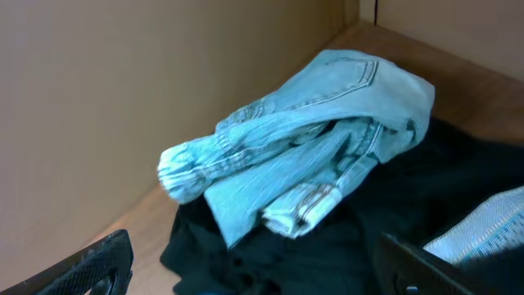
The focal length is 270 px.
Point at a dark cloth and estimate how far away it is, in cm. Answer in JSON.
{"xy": [419, 192], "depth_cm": 23.4}
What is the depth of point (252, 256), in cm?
24.5
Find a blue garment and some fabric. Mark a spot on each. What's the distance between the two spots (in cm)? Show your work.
Blue garment: pixel (282, 158), depth ≈ 22.5 cm
Fabric: pixel (488, 233), depth ≈ 17.6 cm
Gap across the image ≈ 14.2 cm
Depth gap = 22.5 - 17.6 = 4.9 cm
Straight-line distance = sqrt(gap across the image^2 + depth gap^2) = sqrt(14.2^2 + 4.9^2) = 15.0 cm
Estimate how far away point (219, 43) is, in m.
0.377
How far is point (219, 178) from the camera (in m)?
0.254
